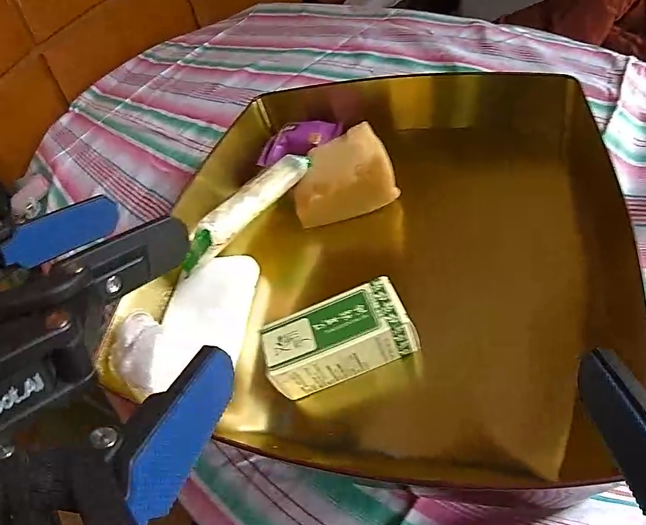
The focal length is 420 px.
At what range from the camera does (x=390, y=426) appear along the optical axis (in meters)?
0.19

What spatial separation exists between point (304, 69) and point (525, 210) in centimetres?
33.6

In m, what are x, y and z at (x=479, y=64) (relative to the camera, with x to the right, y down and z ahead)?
(0.156, -0.205, 0.370)

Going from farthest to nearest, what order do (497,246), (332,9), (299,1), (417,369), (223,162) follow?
(299,1) → (332,9) → (223,162) → (497,246) → (417,369)

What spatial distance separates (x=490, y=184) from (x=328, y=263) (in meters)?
0.12

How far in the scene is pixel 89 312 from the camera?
0.10 metres

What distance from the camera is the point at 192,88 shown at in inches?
21.20

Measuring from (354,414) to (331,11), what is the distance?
62.0 centimetres

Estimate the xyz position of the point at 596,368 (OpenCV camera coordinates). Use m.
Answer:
(0.069, 0.030, 0.088)

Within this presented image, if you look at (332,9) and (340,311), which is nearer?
(340,311)

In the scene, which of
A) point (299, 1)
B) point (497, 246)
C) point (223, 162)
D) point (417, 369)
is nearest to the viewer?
point (417, 369)

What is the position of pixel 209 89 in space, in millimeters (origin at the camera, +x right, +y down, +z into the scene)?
(-163, -228, 515)

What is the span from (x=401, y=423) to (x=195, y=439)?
0.411 ft

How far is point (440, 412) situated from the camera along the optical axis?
189 mm

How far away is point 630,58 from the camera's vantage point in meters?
0.31

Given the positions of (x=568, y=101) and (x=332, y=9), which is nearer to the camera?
(x=568, y=101)

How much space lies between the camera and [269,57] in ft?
1.72

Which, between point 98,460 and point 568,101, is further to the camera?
point 568,101

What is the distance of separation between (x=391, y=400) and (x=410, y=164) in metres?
0.18

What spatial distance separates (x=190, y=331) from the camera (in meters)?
0.23

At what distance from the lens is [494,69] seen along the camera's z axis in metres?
0.36

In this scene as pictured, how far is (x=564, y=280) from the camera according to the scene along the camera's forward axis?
0.21 m

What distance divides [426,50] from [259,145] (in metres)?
0.23
